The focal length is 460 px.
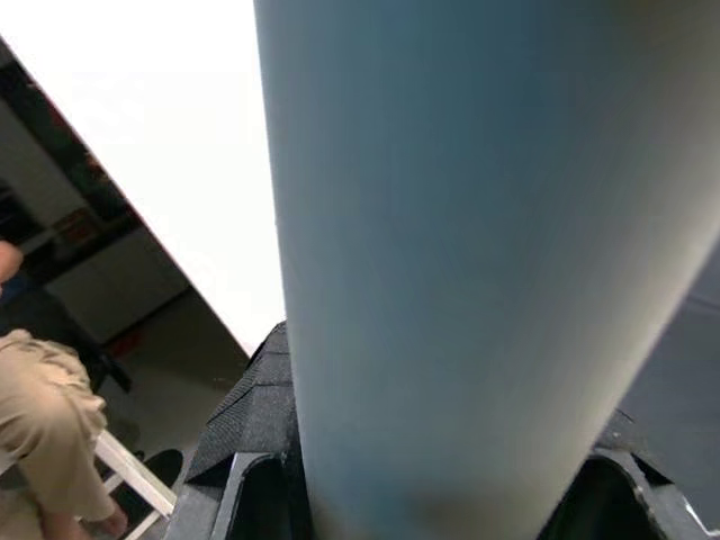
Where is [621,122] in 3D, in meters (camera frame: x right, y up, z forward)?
(0.020, 0.011, 0.035)

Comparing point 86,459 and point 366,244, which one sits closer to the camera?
point 366,244

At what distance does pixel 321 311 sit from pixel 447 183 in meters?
0.02

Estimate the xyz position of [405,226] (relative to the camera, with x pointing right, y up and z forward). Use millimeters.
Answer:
(4, 4, 40)

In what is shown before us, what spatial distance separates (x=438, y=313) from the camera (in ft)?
0.14

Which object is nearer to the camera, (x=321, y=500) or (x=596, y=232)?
(x=596, y=232)

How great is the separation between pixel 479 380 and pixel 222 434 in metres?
0.04

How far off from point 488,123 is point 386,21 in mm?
11

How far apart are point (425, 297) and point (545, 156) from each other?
0.053 ft

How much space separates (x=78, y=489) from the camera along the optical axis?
3.318ft

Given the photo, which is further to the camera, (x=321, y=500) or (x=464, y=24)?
(x=321, y=500)

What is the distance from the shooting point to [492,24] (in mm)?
32

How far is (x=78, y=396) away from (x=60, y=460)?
0.14 metres

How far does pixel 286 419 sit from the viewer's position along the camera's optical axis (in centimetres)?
6.4

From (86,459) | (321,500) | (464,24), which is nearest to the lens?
(464,24)

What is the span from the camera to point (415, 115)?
3.6 cm

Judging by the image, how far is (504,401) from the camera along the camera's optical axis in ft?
0.16

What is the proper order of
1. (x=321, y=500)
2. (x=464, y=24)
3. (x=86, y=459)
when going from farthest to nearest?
(x=86, y=459) > (x=321, y=500) > (x=464, y=24)

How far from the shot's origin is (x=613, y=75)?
3.3cm

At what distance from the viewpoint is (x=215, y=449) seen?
0.204 feet

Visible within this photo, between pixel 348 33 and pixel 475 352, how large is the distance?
31 millimetres

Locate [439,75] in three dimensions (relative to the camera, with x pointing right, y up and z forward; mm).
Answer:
(6, 15, 34)

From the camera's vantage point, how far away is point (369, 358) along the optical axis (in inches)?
1.91
